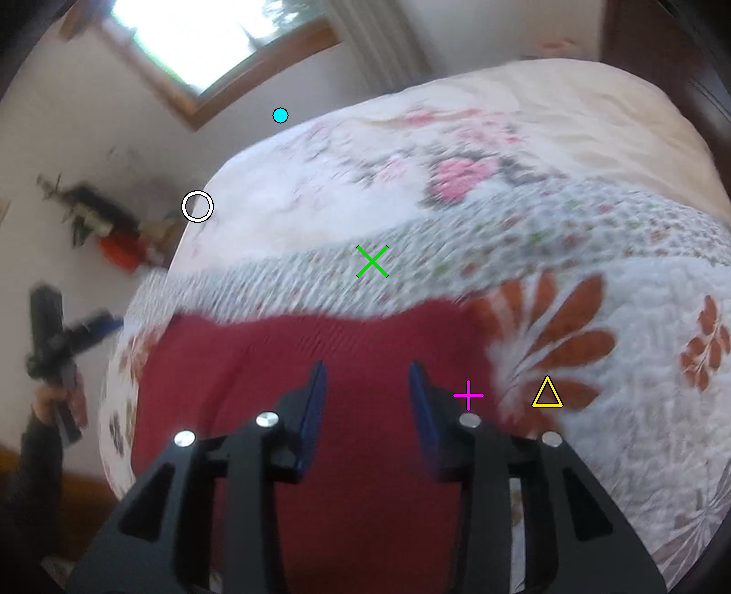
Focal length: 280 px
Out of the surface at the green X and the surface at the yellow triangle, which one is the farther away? The surface at the green X.
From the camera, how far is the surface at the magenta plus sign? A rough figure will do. 17 cm.
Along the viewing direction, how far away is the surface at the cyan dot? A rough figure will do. 143 cm.
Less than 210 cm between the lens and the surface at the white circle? Yes.
